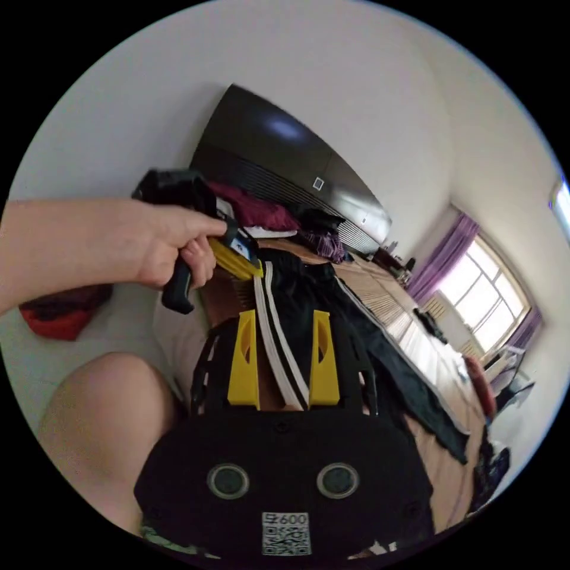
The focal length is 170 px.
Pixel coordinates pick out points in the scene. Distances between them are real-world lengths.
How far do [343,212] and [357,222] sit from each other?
354 millimetres

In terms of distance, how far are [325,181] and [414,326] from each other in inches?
55.48

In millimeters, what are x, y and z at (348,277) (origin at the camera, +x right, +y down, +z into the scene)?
(393, -89, 928)

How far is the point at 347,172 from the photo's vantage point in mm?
1291

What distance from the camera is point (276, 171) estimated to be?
1.054 metres

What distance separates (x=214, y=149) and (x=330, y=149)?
93.2 cm

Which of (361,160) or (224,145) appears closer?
(224,145)

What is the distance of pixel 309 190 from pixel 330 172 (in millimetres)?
269

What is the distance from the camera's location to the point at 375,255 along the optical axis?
2777mm

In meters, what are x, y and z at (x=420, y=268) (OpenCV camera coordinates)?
(4.032, -0.721, 3.874)

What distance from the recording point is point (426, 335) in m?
1.054

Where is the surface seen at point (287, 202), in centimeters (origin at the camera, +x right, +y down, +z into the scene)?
(4.9, -74.6, 126.9)

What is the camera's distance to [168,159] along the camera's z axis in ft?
2.421

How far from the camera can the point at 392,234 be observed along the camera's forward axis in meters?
2.574

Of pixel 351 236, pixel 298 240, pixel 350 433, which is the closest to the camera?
pixel 350 433

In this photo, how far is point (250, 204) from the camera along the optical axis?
705 millimetres

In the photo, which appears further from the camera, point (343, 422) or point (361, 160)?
point (361, 160)

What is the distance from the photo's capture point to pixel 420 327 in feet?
3.684

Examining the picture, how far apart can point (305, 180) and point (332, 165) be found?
12.17 inches

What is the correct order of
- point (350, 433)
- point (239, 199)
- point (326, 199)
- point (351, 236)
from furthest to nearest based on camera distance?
point (351, 236)
point (326, 199)
point (239, 199)
point (350, 433)

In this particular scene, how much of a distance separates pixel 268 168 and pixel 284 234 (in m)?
0.613

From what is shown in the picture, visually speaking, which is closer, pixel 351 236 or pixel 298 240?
pixel 298 240

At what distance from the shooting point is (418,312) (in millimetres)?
1392
